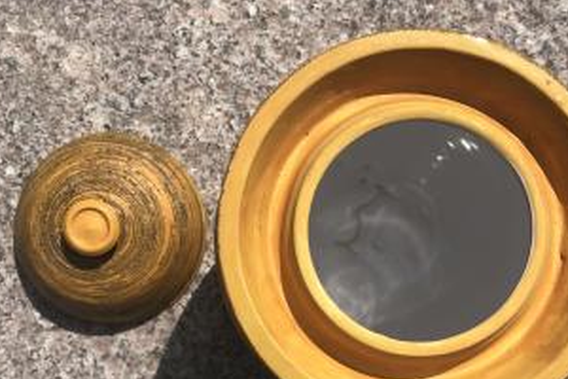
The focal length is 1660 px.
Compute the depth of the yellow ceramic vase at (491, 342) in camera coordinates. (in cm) Roughly 72.3cm
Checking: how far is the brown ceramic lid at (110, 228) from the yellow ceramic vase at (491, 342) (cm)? Roughly 19.9cm
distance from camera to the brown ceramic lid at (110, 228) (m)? Roughly 0.805m
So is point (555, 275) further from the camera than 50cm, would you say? Yep
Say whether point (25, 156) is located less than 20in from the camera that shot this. Nope
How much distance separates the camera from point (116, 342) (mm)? Roughly 883mm
